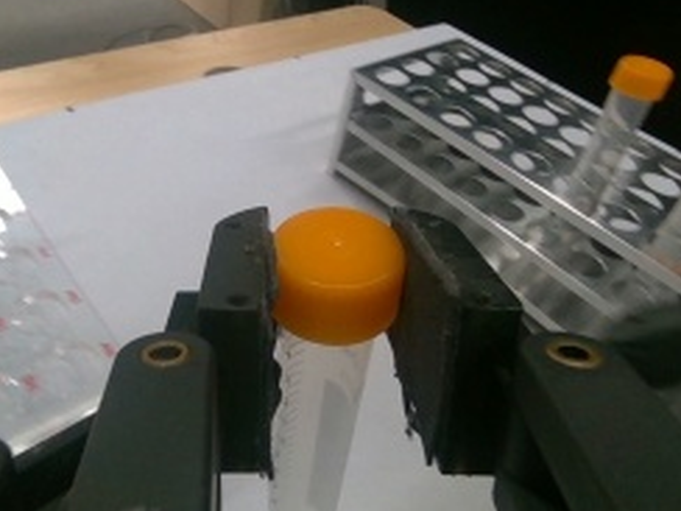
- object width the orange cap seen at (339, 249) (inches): 0.7
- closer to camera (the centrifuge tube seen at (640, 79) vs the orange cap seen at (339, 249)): orange cap
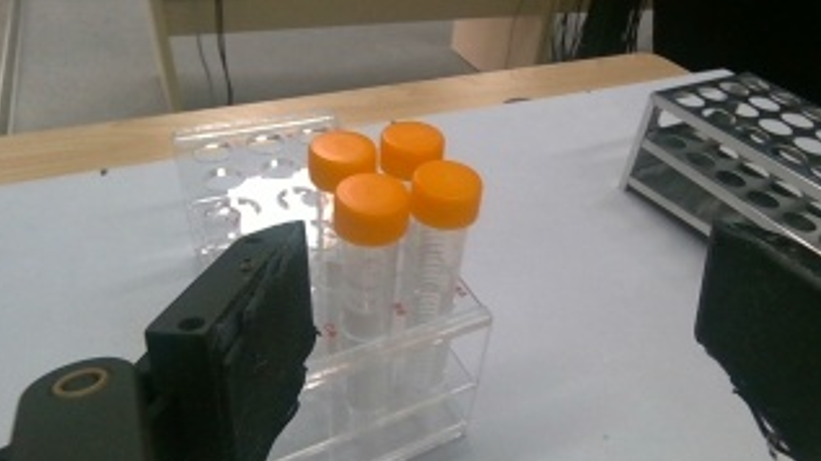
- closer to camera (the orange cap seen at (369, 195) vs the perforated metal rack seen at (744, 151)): orange cap
